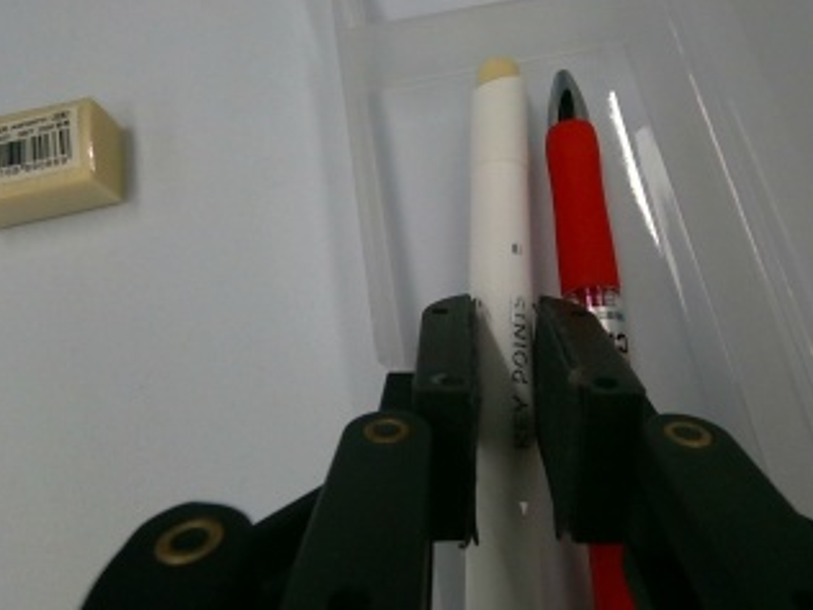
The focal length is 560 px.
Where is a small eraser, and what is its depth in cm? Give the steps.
Pixel: (37, 158)
Edges: (24, 110), (45, 216)
Span in the image = √((45 − 24)² + (216 − 110)²) = 108 px
True span ≈ 2.5 cm
Distance = focal length × true span / span in the image = 560 × 2.5 / 108 = 13.0 cm
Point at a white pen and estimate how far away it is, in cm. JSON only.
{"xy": [502, 559], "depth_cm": 8.1}
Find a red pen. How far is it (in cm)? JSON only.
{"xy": [585, 243], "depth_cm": 11.1}
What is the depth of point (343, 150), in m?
0.136
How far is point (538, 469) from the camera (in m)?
0.086
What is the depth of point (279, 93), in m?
0.142
